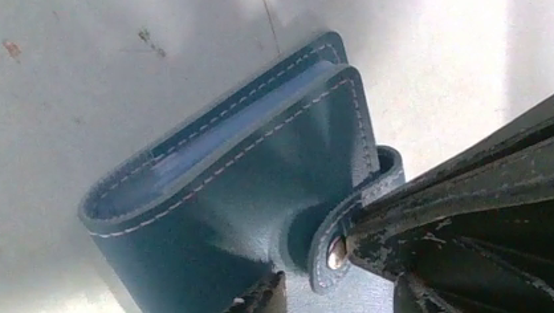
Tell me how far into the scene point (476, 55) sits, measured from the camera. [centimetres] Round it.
approximately 20 centimetres

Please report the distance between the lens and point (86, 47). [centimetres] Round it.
approximately 12 centimetres

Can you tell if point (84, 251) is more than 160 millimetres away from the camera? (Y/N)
N

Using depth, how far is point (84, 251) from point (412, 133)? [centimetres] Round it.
approximately 11 centimetres

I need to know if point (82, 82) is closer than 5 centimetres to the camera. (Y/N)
N

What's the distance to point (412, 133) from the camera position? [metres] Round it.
approximately 0.19 metres

